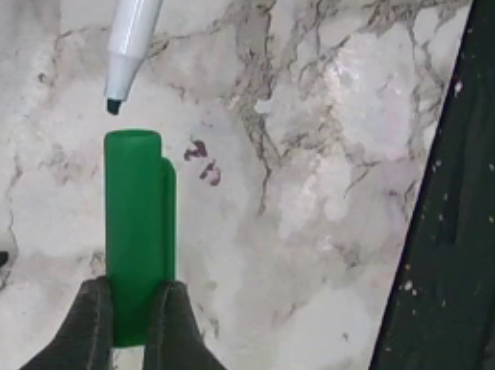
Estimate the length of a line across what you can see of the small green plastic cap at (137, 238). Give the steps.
Real span ≈ 1.3 cm
Opposite edges: (106, 239), (175, 237)
Apparent span = √((175 - 106)² + (239 - 237)²) = 69 px
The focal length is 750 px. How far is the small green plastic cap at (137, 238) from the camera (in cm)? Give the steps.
Distance from the camera = focal length · real span / apparent span = 750 · 1.3 / 69 = 14.1 cm
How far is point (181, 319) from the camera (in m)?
0.121
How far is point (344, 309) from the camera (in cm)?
30.2
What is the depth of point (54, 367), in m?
0.098
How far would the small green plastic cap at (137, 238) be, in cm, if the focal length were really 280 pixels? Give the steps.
Distance from the camera = focal length · real span / apparent span = 280 · 1.3 / 69 = 5.3 cm
